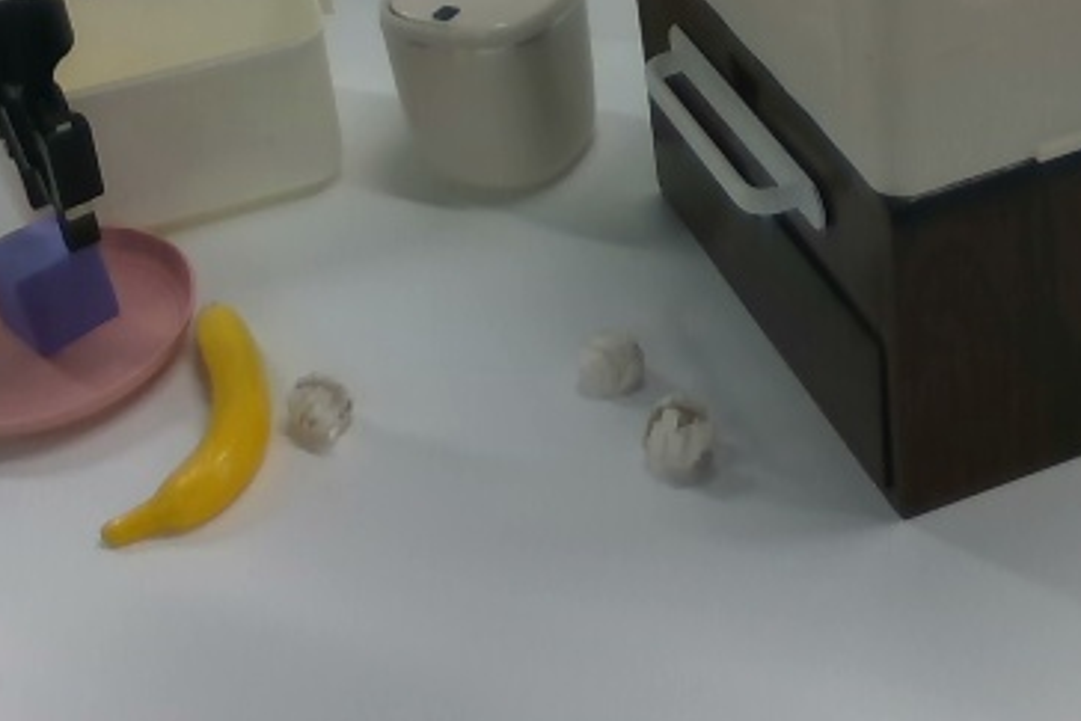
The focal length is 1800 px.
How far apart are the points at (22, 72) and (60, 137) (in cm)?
4.4
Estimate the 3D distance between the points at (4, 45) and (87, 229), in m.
0.135
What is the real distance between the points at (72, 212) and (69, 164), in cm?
5.1
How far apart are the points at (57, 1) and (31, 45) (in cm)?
3.3
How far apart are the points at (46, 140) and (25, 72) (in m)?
0.043
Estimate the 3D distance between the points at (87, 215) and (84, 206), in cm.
0.7
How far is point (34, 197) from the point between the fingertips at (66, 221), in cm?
3.1
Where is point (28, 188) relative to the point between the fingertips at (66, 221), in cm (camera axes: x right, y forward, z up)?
-2.7, 0.8, 2.0
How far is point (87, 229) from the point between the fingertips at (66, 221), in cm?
4.2
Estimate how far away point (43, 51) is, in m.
1.042
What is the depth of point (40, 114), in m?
1.051
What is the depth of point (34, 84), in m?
1.046
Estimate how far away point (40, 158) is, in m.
1.073
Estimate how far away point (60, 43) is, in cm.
105.4
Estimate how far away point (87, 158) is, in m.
1.054
